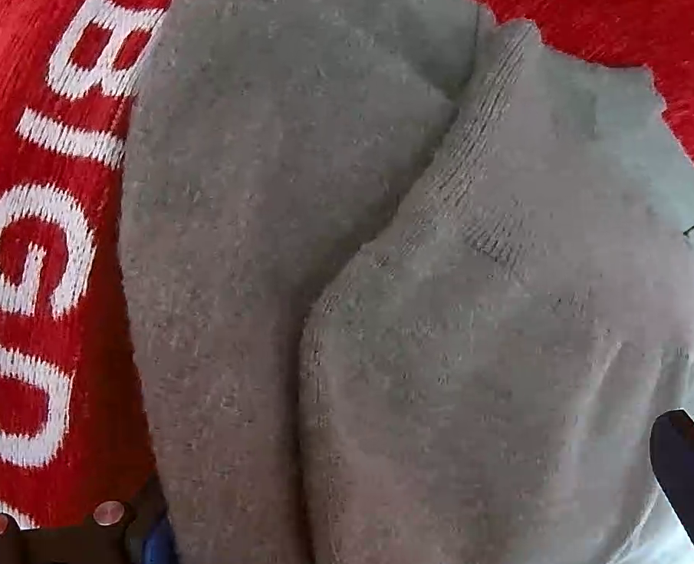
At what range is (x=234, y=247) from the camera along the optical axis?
0.332ft

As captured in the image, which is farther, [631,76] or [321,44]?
[631,76]

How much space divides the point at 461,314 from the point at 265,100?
0.246ft

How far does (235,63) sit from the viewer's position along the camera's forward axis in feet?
0.341

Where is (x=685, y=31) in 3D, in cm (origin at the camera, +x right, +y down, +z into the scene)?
(13.5, -10.8, 13.9)

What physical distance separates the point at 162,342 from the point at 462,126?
0.095 meters

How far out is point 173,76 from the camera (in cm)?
9.9

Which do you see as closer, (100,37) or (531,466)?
(100,37)

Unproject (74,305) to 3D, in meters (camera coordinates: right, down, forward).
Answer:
(-0.065, 0.006, 0.097)

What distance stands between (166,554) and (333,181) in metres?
0.089

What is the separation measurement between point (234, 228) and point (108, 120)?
0.043 meters

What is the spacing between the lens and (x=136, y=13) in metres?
0.100

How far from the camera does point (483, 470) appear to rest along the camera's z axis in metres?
0.123

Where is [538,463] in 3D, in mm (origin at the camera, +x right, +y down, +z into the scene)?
(56, 57, 129)

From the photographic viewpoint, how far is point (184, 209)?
98 mm

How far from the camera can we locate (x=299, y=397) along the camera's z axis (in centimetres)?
10.1

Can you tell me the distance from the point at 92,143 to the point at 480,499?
137 millimetres

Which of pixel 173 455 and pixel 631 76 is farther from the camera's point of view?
pixel 631 76

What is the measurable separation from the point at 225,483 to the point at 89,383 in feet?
0.136

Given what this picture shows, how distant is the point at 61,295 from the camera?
9.6 centimetres

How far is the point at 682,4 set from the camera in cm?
12.7
